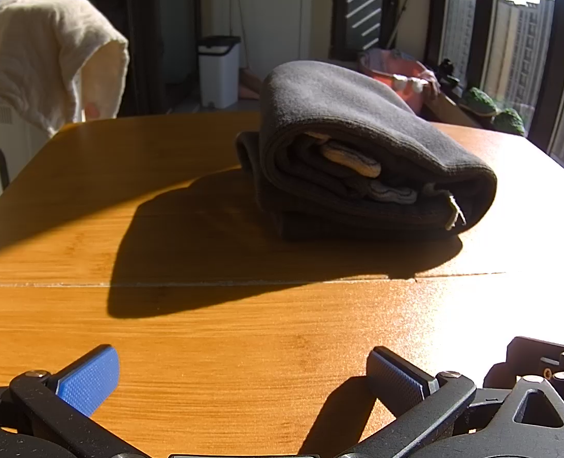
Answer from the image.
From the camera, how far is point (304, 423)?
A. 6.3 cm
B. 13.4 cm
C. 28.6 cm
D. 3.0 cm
B. 13.4 cm

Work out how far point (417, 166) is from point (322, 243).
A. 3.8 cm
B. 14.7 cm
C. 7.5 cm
C. 7.5 cm

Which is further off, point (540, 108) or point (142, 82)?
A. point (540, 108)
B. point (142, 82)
B. point (142, 82)

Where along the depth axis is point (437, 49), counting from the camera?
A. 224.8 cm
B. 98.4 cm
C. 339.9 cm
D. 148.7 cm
A. 224.8 cm

